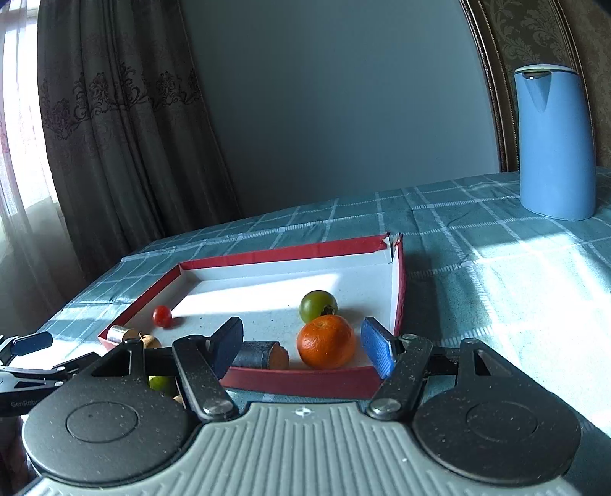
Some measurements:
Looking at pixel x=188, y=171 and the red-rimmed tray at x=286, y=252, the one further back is pixel x=188, y=171.
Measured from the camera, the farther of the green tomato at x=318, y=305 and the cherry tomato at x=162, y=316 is the cherry tomato.
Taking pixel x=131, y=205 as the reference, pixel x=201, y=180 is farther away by 34.6 cm.
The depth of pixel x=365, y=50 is 85.4 cm.
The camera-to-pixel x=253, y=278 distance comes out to 37.2 cm.
